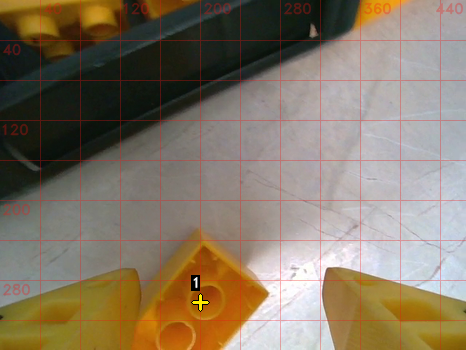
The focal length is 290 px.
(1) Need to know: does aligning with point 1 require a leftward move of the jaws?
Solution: yes
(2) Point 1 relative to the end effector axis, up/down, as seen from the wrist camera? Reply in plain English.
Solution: Offset is 1.1 centimeters down.
